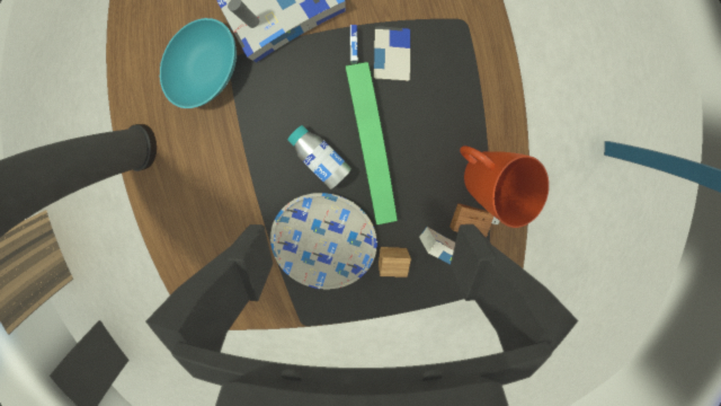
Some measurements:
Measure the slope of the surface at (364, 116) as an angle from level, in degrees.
0
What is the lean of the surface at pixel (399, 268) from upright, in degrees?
90
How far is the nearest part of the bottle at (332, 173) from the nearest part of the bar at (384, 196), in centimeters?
2.1
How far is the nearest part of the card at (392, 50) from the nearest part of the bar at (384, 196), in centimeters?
0.7
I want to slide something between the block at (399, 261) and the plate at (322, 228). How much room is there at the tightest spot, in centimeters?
0.9
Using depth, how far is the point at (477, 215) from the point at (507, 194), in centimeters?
6.5
